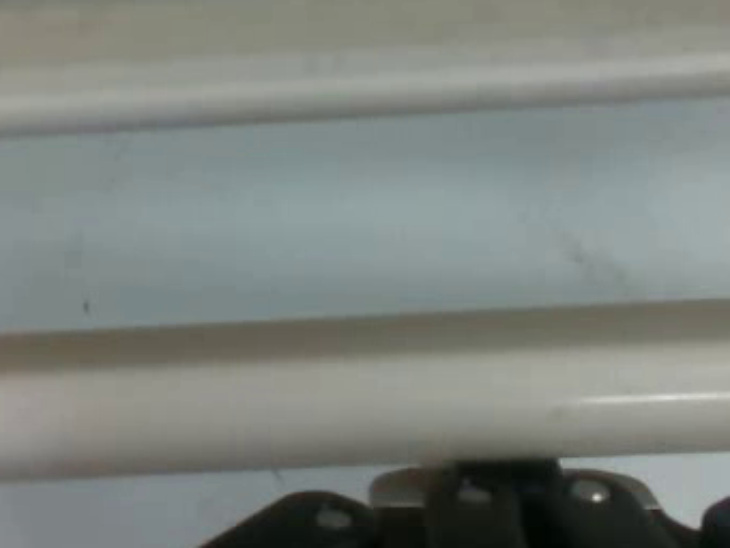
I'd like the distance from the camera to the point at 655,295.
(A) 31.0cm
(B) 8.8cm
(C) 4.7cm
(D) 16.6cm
A
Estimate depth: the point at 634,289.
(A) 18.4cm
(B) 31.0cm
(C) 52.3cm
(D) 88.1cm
B
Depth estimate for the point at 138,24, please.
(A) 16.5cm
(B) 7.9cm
A
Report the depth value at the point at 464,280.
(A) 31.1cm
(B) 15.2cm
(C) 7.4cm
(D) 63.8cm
A
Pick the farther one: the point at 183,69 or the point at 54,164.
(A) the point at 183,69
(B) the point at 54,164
B
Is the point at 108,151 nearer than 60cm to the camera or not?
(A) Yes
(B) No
A
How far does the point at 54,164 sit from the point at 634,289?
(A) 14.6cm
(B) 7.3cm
A
